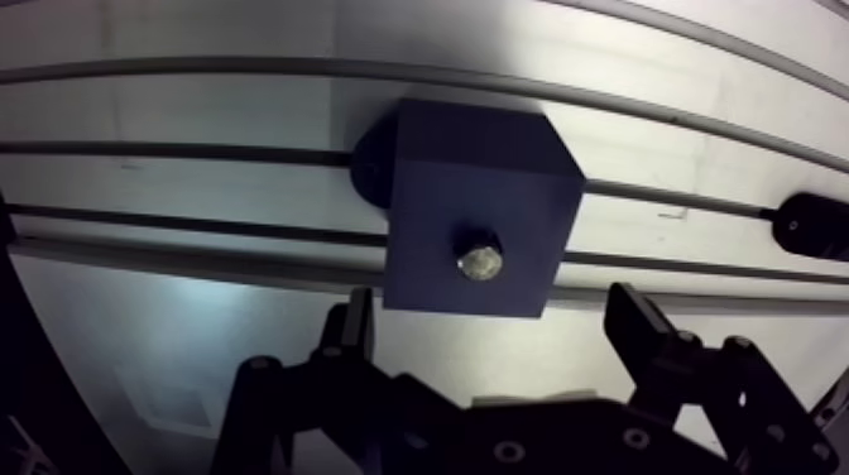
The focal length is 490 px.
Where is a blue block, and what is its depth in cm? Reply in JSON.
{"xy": [478, 209], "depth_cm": 18.6}
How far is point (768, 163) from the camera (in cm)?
24.1
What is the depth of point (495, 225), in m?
0.190
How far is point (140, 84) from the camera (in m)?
0.223
